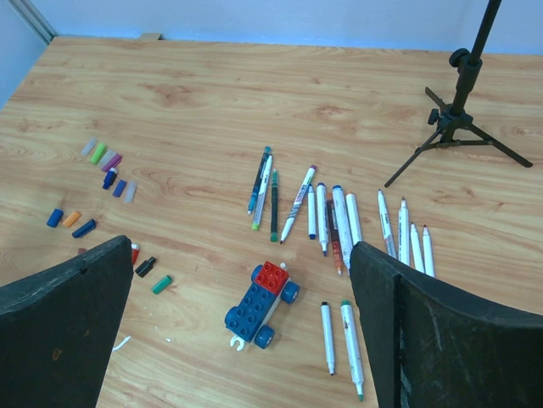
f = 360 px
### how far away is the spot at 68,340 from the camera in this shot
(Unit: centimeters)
9.5 centimeters

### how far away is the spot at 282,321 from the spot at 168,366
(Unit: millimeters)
161 millimeters

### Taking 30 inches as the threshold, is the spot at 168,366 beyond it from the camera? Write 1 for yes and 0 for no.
0

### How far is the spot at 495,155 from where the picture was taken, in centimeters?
51.8 centimeters

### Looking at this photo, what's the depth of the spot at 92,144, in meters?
0.686 meters

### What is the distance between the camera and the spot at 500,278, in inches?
17.5 inches

